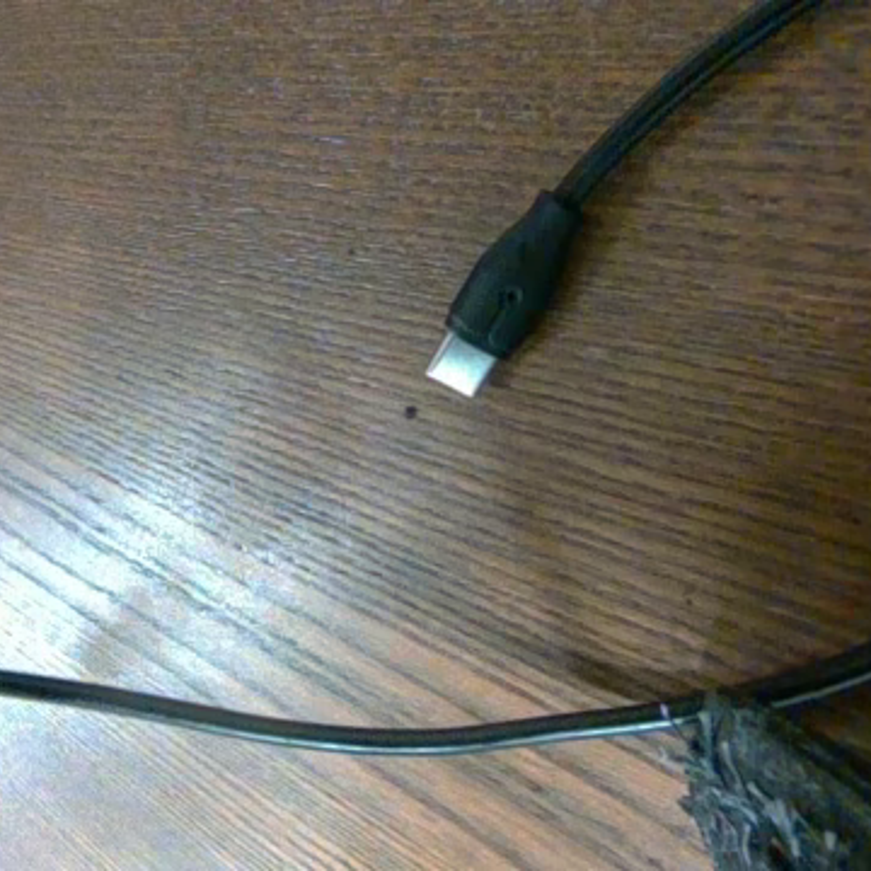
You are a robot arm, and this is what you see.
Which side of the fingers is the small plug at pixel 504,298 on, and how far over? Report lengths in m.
right: 0.021 m
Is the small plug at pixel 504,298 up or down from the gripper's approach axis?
up
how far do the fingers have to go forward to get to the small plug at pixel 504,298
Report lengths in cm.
approx. 2.8 cm
